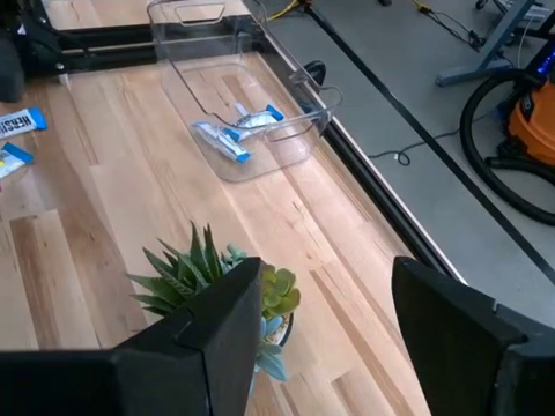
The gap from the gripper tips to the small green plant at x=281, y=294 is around 0.225 m.
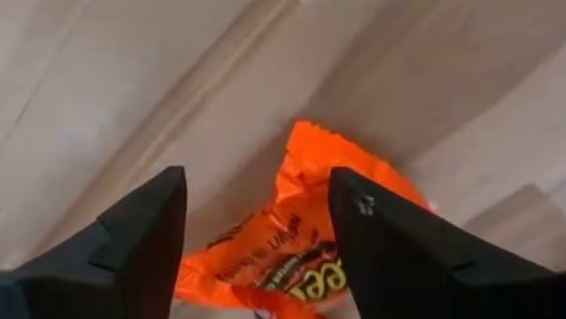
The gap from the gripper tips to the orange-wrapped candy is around 0.029 m.
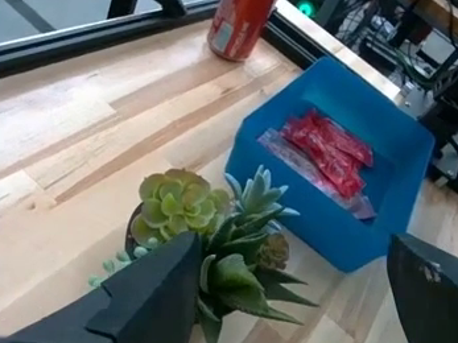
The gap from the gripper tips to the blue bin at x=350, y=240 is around 0.297 m.
